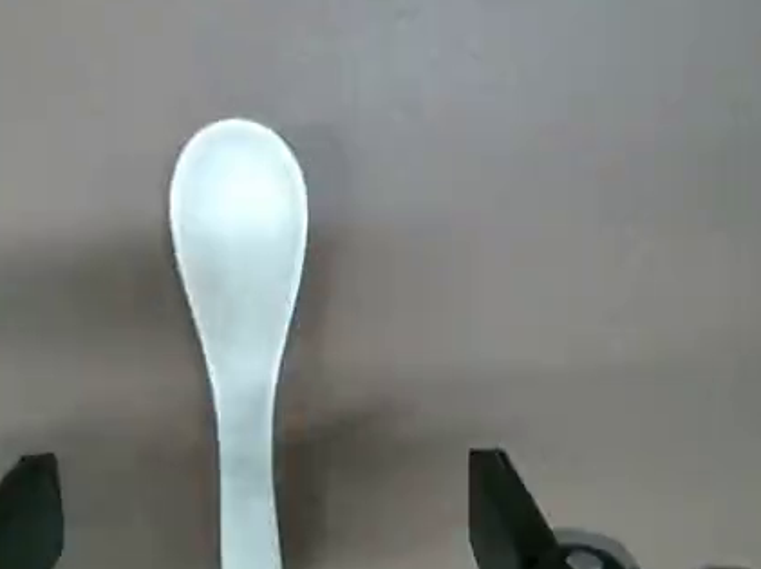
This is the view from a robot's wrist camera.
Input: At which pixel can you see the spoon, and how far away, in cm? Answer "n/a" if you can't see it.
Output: (239, 298), 18.7 centimetres
